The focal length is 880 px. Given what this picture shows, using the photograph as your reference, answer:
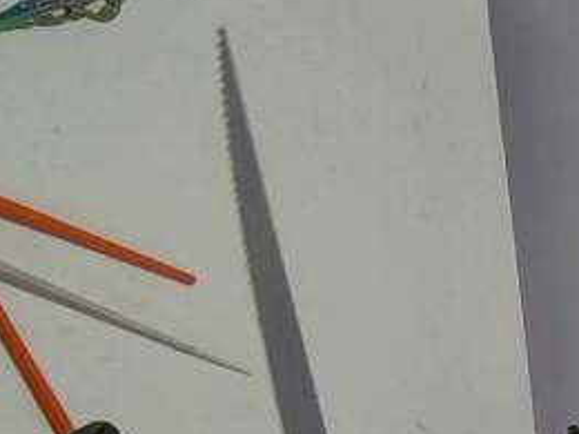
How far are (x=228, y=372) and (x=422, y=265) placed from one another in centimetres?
24.3

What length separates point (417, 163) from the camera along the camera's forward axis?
66.7 cm

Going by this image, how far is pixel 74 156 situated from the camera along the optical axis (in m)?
0.38

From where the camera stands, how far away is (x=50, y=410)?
1.121 ft

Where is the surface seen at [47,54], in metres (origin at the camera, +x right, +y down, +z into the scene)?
(-0.098, -0.065, 0.383)

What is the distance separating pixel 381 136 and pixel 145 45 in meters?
0.23

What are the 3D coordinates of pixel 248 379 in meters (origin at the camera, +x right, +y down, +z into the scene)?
(-0.021, 0.084, 0.448)

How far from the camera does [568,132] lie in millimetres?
865

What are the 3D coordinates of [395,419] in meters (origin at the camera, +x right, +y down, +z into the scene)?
(0.070, 0.134, 0.568)

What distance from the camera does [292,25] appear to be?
550 millimetres

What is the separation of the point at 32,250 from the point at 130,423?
0.278 ft

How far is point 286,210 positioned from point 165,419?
157mm

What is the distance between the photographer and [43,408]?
341 mm

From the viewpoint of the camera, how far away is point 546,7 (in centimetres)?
89.6

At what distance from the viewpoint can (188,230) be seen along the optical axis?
43.3 cm

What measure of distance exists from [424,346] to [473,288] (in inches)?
4.52

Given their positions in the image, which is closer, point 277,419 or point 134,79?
point 134,79

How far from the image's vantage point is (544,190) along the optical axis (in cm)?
87.0

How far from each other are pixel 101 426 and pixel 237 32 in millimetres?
382
